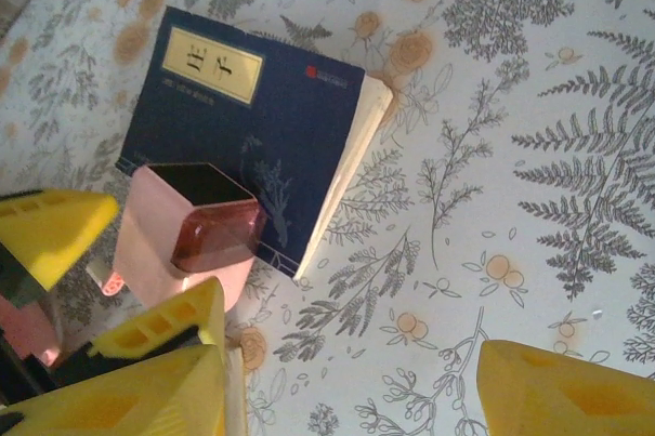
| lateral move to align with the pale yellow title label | Left by 3 in |
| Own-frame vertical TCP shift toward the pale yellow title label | Up |
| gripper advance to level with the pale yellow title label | 9 in |
